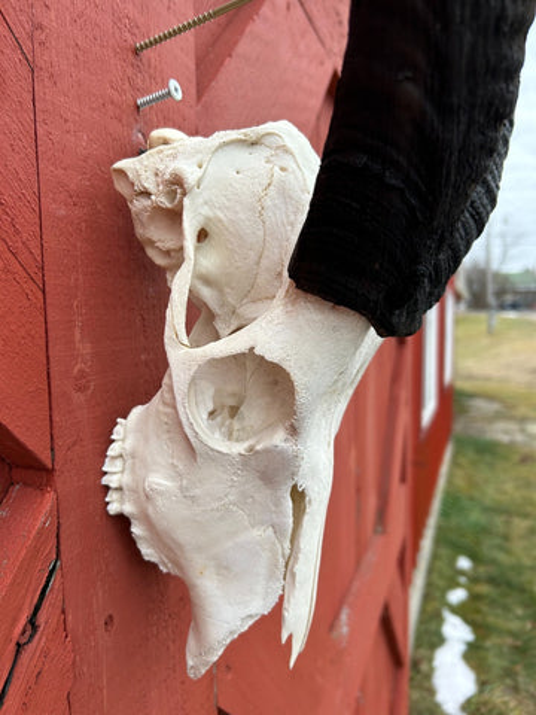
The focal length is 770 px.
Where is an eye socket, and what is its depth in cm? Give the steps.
Location: (241, 402)
Edge pixels: (188, 398), (294, 405)
Span in the image = sqrt((294 - 188)^2 + (405 - 398)^2) = 106 px
Actual span ≈ 4.6 cm
Depth = focal length * actual span / span in the image = 770 * 4.6 / 106 = 33.4 cm
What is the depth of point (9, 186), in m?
0.298
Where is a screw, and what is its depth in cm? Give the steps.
Location: (161, 96)
Edge pixels: (137, 105), (179, 88)
Span in the image = sqrt((179 - 137)^2 + (105 - 88)^2) = 45 px
Actual span ≈ 2.0 cm
Depth = focal length * actual span / span in the image = 770 * 2.0 / 45 = 34.2 cm
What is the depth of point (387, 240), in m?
0.264
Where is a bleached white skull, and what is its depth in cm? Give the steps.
Location: (233, 382)
Edge pixels: (219, 654), (233, 131)
Span in the image = sqrt((233 - 219)^2 + (654 - 131)^2) = 523 px
Actual span ≈ 22.8 cm
Depth = focal length * actual span / span in the image = 770 * 22.8 / 523 = 33.6 cm
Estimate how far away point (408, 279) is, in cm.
27.6
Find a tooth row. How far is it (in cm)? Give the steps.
Location: (115, 469)
Edge pixels: (112, 514), (119, 417)
Span in the image = sqrt((119 - 112)^2 + (514 - 417)^2) = 97 px
Actual span ≈ 4.4 cm
Depth = focal length * actual span / span in the image = 770 * 4.4 / 97 = 34.9 cm
